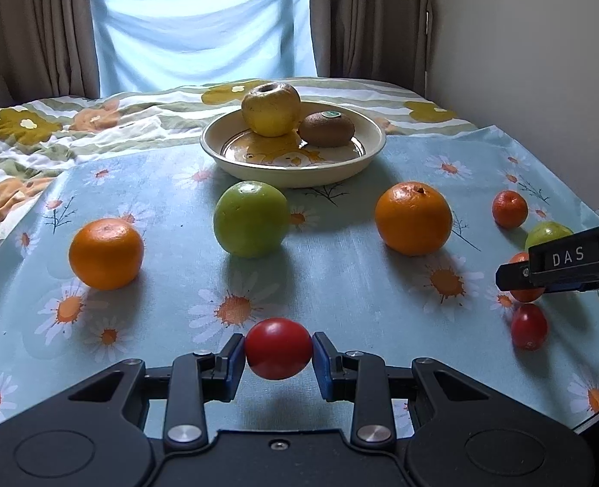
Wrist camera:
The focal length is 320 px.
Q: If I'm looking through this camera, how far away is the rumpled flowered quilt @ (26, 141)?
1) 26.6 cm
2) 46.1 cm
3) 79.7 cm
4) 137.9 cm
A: 3
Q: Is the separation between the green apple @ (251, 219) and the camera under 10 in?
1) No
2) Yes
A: 2
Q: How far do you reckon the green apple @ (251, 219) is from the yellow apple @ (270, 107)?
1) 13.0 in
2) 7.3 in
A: 2
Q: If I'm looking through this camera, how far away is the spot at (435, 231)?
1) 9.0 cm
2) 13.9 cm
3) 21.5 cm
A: 3
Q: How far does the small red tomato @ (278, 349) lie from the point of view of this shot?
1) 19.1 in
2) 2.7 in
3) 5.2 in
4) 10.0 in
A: 3
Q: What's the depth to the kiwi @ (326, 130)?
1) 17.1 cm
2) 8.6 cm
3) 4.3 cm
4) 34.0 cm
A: 4
